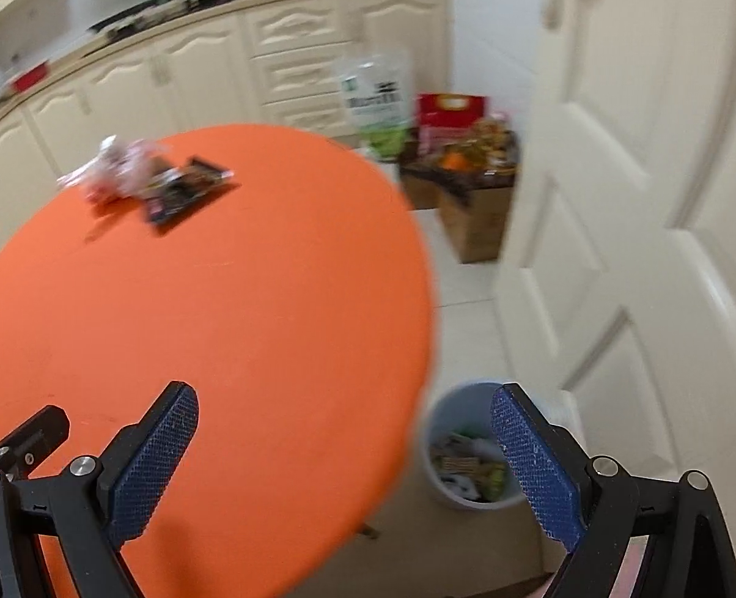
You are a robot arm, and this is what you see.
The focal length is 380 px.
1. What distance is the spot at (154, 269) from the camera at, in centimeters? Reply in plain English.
The estimated depth of the spot at (154, 269) from the camera is 29cm.
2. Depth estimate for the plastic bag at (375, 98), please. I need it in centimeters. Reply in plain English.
Along the camera's viewing axis, the plastic bag at (375, 98) is 135cm out.
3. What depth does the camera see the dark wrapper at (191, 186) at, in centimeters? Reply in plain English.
From where the picture was taken, the dark wrapper at (191, 186) is about 33cm away.
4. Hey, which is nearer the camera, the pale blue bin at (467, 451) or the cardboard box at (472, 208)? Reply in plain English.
In the comparison between the pale blue bin at (467, 451) and the cardboard box at (472, 208), the closer to the camera is the pale blue bin.
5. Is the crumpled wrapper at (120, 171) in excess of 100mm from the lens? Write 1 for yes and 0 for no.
1
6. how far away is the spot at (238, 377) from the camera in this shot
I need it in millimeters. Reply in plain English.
The spot at (238, 377) sits 224mm from the camera.
